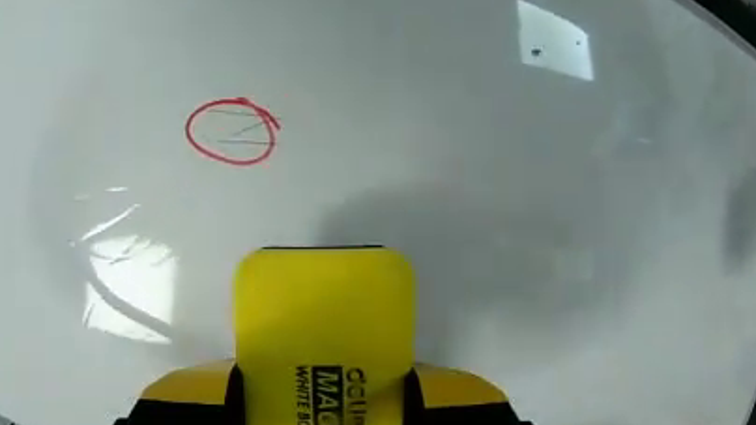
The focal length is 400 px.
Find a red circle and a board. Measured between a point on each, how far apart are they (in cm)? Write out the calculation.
Red circle: at (231, 133), depth ≈ 16.6 cm
Board: at (521, 169), depth ≈ 16.7 cm
Offset across the image ≈ 13.2 cm
Depth offset = 16.7 - 16.6 = 0.1 cm
Distance = √(offset across the image² + depth offset²) = √(13.2² + 0.1²) = 13.2 cm
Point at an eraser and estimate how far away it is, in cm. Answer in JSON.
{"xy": [322, 395], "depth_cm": 9.4}
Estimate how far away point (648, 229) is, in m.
0.167
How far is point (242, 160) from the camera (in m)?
0.166
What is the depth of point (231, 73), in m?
0.167
